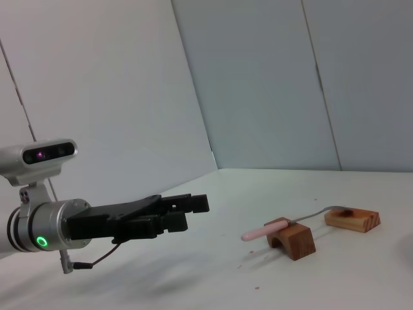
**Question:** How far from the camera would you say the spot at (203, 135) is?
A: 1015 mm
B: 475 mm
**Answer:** A

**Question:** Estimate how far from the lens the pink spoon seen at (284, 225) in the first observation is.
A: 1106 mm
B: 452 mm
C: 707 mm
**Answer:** B

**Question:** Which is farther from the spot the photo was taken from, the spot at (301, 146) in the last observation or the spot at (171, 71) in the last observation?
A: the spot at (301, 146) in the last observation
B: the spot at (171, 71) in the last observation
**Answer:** B

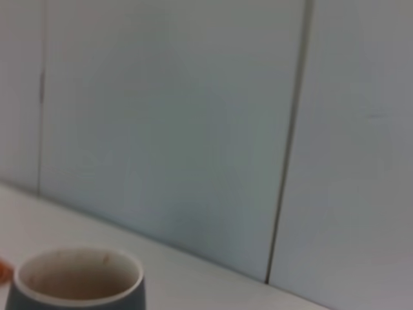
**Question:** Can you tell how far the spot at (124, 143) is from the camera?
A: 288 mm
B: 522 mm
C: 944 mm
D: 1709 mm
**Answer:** B

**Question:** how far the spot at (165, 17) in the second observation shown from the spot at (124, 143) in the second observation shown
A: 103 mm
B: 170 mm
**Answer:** B

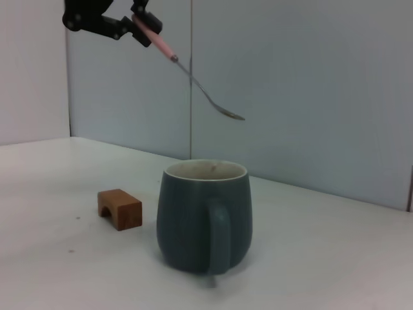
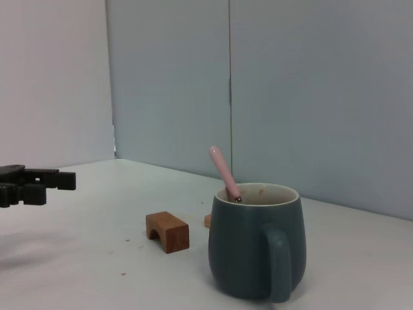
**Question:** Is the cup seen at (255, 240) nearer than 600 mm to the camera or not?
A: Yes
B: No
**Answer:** A

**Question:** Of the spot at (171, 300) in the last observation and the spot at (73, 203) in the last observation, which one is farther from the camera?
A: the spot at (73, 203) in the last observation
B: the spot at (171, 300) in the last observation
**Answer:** A

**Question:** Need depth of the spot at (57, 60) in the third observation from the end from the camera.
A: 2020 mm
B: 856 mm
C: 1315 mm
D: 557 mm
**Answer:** D

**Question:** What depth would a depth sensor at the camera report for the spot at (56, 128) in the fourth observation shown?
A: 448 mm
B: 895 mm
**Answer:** B

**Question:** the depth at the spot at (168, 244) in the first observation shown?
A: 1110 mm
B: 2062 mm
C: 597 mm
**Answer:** C

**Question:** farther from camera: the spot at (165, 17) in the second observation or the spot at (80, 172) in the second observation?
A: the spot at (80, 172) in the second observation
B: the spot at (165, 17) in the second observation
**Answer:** A

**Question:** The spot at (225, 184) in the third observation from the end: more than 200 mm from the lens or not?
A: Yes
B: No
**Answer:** A

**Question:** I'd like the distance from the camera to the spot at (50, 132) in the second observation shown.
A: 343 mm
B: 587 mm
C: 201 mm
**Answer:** B

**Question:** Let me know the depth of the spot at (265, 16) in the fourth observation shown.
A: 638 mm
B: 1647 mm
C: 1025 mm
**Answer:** A

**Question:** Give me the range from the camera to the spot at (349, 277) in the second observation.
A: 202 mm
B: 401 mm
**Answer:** B

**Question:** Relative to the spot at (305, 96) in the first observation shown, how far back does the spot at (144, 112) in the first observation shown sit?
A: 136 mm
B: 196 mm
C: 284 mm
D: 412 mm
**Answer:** B

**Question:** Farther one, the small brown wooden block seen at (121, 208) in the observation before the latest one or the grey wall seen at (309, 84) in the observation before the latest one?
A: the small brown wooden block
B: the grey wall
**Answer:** B

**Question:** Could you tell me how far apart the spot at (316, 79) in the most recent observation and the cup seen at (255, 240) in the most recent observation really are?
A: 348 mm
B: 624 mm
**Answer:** A

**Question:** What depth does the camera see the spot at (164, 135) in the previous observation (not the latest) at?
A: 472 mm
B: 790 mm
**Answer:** B

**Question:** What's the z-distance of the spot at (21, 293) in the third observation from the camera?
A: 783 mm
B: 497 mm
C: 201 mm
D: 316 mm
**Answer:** D

